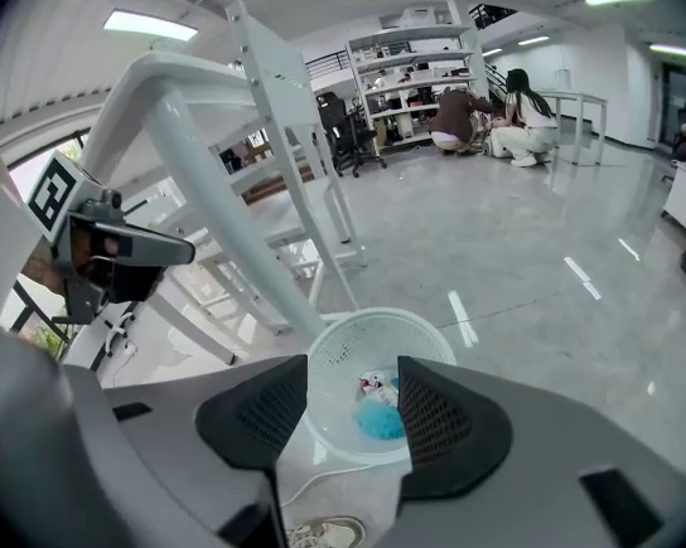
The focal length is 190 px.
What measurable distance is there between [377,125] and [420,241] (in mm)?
2478

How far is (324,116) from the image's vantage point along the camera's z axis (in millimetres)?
2139

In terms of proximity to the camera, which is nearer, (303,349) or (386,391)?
(386,391)

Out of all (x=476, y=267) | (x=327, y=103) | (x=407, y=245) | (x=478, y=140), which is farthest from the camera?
(x=327, y=103)

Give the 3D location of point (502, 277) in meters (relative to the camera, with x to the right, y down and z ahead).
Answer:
(0.604, 0.021, 0.587)

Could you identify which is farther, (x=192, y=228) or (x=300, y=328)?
(x=300, y=328)

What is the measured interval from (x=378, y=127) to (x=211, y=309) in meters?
3.029

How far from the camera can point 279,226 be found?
41.9 cm

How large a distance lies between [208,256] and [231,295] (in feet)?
0.685

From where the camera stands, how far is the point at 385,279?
2.618 ft

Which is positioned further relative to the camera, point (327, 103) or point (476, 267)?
point (327, 103)

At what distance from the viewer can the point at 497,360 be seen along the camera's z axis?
1.366 ft

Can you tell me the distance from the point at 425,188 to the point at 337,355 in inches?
56.61

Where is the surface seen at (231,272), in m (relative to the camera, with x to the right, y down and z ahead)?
(-0.654, -0.003, 1.034)

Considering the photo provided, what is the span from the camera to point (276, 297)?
1.255 feet

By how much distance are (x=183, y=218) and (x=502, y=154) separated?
2.490 metres

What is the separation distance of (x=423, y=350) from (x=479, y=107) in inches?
96.16

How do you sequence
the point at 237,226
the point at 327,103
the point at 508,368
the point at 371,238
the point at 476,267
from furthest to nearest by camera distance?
the point at 327,103, the point at 371,238, the point at 476,267, the point at 508,368, the point at 237,226

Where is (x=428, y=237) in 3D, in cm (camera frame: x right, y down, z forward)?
(43.3, -18.5, 90.1)

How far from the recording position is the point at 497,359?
41.8cm

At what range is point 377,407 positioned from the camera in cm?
37.6

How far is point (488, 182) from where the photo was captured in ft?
3.731

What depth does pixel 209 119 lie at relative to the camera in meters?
0.432
